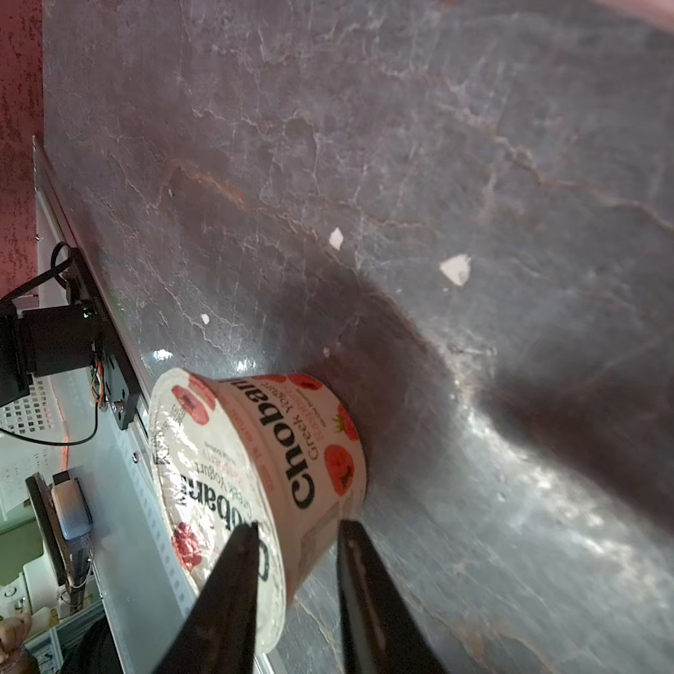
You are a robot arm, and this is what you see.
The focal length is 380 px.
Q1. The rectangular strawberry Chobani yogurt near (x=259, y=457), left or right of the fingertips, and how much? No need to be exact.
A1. Left 1 centimetre

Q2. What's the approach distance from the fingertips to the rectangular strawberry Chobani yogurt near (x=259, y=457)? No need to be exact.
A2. Roughly 2 centimetres

